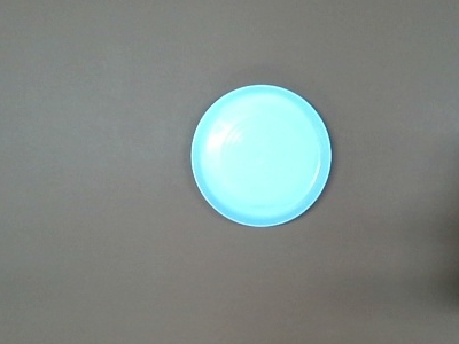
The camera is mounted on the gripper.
> Planning a pinch grasp: is the blue plate near <259, 141> narrower than the 320mm finger gap?
a: Yes
b: No
a
